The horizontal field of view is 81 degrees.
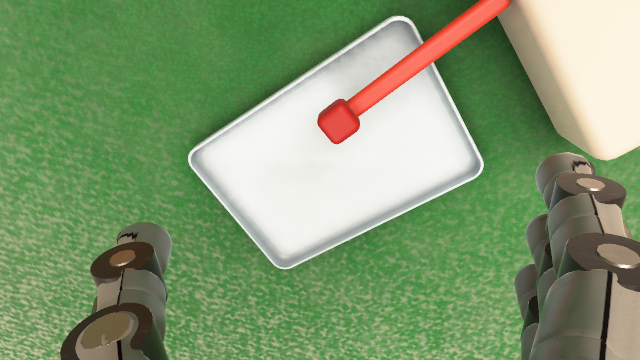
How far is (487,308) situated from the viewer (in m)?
0.298

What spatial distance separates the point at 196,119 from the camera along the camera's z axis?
0.799 feet

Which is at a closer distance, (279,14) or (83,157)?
(279,14)

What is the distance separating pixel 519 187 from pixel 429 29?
0.121 m

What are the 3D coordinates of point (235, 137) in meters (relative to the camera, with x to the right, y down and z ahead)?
(-0.055, -0.028, 0.244)

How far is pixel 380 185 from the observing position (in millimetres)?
253

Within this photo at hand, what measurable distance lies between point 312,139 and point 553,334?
19.8 centimetres

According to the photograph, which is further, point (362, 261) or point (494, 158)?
point (362, 261)

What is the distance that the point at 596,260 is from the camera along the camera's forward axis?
0.063 meters

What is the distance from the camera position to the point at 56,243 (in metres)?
0.297

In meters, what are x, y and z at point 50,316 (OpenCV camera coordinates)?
(-0.239, 0.121, 0.334)

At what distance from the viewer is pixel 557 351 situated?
0.049 meters

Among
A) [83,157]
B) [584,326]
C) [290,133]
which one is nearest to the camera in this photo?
[584,326]

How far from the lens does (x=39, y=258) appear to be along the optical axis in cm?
30.5

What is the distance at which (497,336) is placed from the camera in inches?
12.24

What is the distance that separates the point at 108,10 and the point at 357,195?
18.8cm

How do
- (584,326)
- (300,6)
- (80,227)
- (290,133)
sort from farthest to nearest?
(80,227)
(290,133)
(300,6)
(584,326)

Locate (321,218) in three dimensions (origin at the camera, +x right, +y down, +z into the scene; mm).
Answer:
(1, 27, 267)

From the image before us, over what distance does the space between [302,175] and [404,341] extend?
17.7 centimetres

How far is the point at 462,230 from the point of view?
0.268m

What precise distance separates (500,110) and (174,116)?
8.04 inches

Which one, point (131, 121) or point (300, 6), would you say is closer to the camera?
point (300, 6)

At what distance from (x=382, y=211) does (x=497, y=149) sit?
0.274 feet
